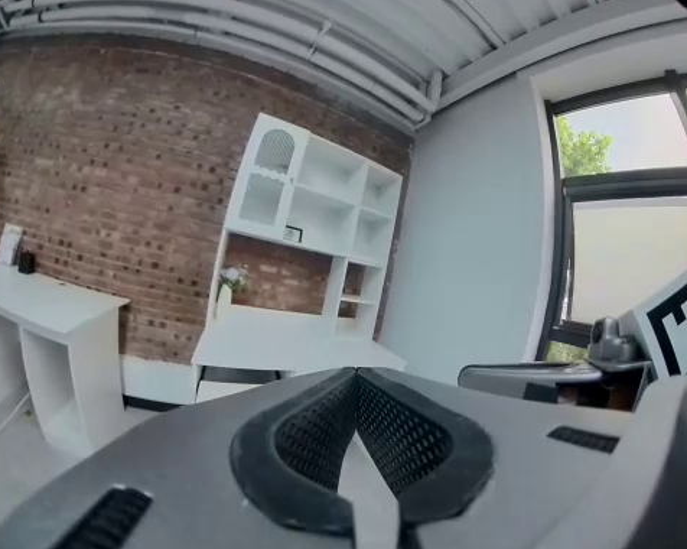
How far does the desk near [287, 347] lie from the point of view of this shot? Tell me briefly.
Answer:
That's 101.7 cm.
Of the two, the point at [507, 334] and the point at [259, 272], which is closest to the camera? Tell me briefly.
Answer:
That would be the point at [507, 334].
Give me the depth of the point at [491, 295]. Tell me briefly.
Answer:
About 103.6 cm.
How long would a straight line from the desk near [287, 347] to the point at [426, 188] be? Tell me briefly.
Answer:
148.0 cm
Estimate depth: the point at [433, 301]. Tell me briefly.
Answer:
Around 137.6 cm.
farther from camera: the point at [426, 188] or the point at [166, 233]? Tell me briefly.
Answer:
The more distant is the point at [426, 188].
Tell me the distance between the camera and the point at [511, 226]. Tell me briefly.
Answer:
It's 96.9 cm away.
